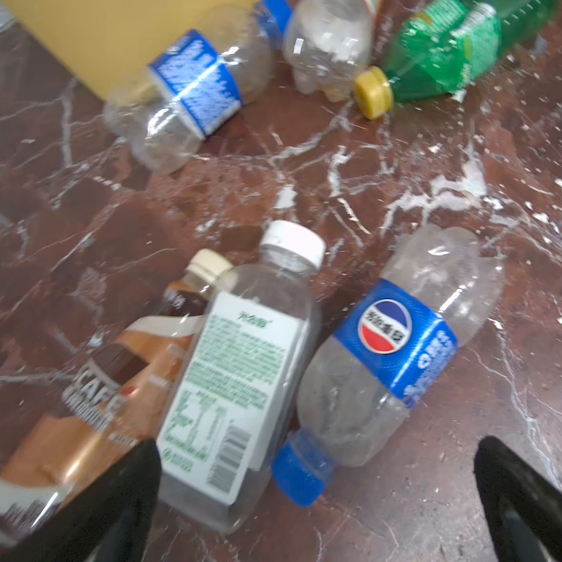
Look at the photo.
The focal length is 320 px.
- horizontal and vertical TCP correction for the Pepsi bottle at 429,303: right by 56 millimetres / up by 6 millimetres
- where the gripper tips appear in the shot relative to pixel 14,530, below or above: above
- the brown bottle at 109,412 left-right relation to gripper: left
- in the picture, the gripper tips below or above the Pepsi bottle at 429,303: below
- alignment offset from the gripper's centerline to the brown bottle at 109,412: left by 107 millimetres / down by 46 millimetres
